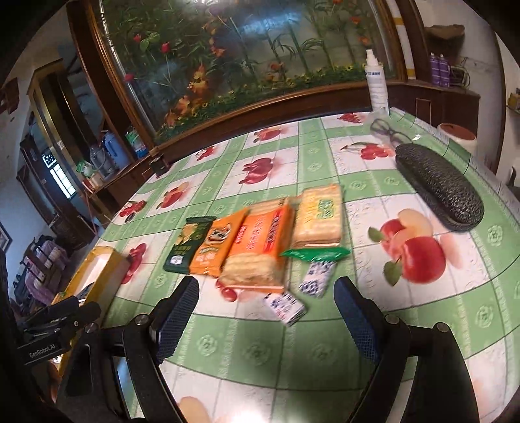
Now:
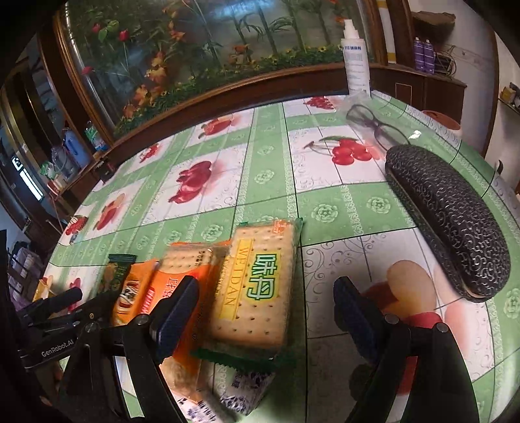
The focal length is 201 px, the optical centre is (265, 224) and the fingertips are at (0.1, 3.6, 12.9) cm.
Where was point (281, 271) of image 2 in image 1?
[336, 206]
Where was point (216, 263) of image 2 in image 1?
[291, 208]
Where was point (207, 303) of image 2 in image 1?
[287, 227]
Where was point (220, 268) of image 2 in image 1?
[295, 211]
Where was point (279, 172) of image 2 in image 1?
[325, 164]
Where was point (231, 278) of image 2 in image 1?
[306, 211]
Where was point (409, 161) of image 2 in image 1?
[408, 151]
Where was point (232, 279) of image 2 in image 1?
[307, 211]
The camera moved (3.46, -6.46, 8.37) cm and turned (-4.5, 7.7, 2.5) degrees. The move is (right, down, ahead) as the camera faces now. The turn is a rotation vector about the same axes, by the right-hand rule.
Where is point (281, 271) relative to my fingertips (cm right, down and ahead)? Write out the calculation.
Same point in image 1: (336, 206)
Lens distortion: small
With the camera's turn undone = (336, 206) rotated by (4.5, -7.7, -2.5) degrees = (306, 188)
Parallax in y = 188 - 271 = -83 px
Pixels from centre = 188 - 224 = -36 px
Depth = (focal length * move down - pixels from centre * move ahead) / parallax = (201 * (-6.46) - (-36) * 8.37) / (-83) = (-1298.46 - (-301.32)) / (-83) = -997.14 / (-83) = 12.0 cm
Right of the camera = (x - centre x) * depth / focal length = (281 - 265) * 12.0 / 201 = 1.0 cm
Down from the camera = (y - centre y) * depth / focal length = (271 - 224) * 12.0 / 201 = 2.8 cm
From the fingertips = (right, down, depth) - fingertips = (1.0, 2.8, 12.0) - (0.1, 3.6, 12.9) = (0.9, -0.8, -0.9) cm
Between the fingers? yes
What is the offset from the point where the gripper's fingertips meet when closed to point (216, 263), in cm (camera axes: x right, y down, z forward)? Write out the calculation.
Same point in image 1: (291, 208)
Lens distortion: small
With the camera's turn undone = (291, 208) rotated by (4.5, -7.7, -2.5) degrees = (263, 192)
Parallax in y = 192 - 263 = -71 px
Pixels from centre = 192 - 224 = -32 px
Depth = (focal length * move down - pixels from centre * move ahead) / parallax = (201 * (-6.46) - (-32) * 8.37) / (-71) = (-1298.46 - (-267.84)) / (-71) = -1030.62 / (-71) = 14.5 cm
Right of the camera: about -3.7 cm
Down from the camera: about 3.0 cm
From the fingertips = (right, down, depth) - fingertips = (-3.7, 3.0, 14.5) - (0.1, 3.6, 12.9) = (-3.8, -0.6, 1.6) cm
Between the fingers? no
